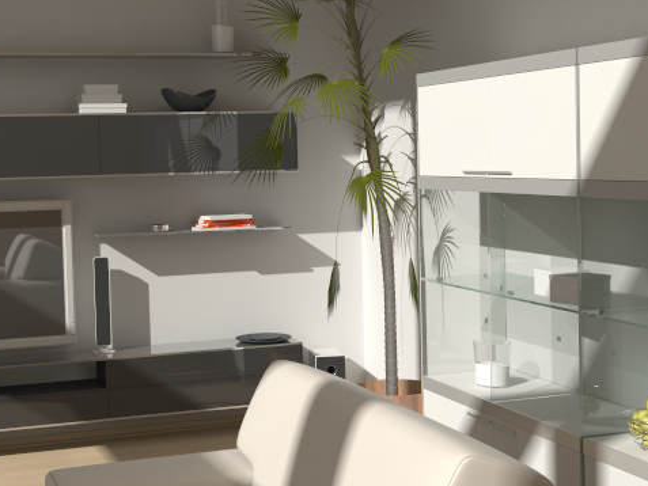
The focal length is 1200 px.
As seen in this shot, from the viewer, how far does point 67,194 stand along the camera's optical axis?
240 inches

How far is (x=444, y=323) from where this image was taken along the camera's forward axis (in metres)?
5.08

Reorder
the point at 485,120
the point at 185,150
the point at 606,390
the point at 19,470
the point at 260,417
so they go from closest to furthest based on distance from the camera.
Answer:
the point at 260,417 → the point at 606,390 → the point at 485,120 → the point at 19,470 → the point at 185,150

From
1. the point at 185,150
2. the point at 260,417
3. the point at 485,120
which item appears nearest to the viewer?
the point at 260,417

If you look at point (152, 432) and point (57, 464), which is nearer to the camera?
point (57, 464)

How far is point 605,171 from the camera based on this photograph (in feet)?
12.2

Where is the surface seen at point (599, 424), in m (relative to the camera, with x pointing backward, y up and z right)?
(-3.94, -0.59, 0.90)

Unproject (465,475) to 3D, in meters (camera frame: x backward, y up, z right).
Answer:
(-2.40, -0.46, 0.28)

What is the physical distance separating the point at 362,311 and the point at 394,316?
98cm

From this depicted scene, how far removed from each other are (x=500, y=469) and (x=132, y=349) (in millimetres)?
3962

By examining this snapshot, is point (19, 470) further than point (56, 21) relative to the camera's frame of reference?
No

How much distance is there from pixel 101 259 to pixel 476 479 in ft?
12.9

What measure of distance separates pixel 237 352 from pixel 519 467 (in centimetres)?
379

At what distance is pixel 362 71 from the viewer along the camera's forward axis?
18.3ft

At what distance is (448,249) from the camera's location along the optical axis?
506cm

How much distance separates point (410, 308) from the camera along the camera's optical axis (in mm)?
6104

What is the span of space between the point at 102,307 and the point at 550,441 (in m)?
2.73

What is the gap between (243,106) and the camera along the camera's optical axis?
6.39 meters

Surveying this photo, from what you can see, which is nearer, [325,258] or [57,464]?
[57,464]

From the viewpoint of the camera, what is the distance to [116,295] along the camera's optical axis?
621 centimetres

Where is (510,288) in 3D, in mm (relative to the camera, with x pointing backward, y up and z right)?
(-4491, -169, 691)

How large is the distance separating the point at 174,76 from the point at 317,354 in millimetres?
1643

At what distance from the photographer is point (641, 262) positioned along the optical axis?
13.0ft
